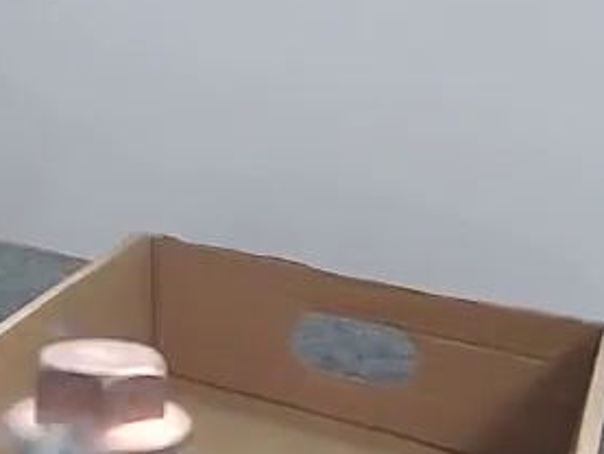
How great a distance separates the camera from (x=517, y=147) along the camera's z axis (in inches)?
17.03

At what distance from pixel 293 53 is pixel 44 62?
0.132m

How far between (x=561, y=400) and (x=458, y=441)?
0.041 metres

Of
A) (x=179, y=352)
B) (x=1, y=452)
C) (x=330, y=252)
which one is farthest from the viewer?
(x=330, y=252)

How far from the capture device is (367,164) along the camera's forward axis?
0.456 metres

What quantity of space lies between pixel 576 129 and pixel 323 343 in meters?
0.136

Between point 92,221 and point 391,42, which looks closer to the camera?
point 391,42

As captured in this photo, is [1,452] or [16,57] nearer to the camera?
[1,452]

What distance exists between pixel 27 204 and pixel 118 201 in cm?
5.8

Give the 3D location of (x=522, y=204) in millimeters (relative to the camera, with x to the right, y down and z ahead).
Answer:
(93, -9, 439)

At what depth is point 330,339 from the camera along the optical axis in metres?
0.445

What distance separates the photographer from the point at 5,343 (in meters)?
0.306

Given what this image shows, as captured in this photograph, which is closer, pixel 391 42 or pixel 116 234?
pixel 391 42

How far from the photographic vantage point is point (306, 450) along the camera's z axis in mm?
366

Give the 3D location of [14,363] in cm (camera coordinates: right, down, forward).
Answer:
(-9.3, 4.4, 31.3)

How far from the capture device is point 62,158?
1.671 feet

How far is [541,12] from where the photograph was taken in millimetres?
413

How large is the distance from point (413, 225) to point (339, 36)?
90mm

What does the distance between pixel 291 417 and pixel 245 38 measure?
0.577 feet

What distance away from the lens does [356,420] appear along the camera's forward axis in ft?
1.255

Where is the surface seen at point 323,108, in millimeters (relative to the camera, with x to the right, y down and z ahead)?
(9, -53, 454)

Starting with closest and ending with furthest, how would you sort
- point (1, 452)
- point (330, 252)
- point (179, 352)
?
point (1, 452), point (179, 352), point (330, 252)

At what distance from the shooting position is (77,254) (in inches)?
20.71
